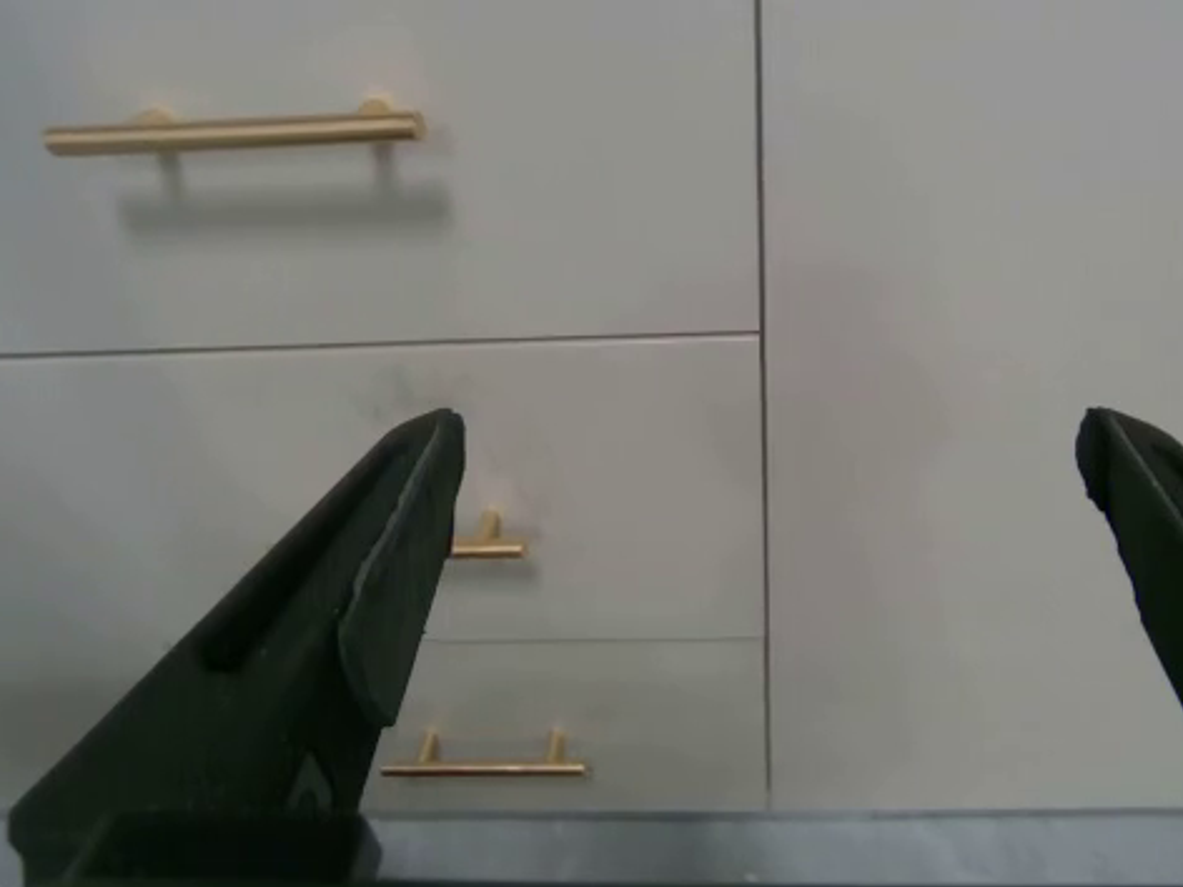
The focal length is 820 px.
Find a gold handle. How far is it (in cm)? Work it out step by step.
Location: (149, 136)
Edge pixels: (43, 136), (421, 118)
Size in the image = sqrt((421 - 43)^2 + (136 - 118)^2) = 378 px
Actual size ≈ 15.3 cm
Depth = focal length * actual size / size in the image = 820 * 15.3 / 378 = 33.2 cm
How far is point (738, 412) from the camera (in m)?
0.43
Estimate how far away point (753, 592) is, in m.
0.53
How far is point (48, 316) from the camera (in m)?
0.40
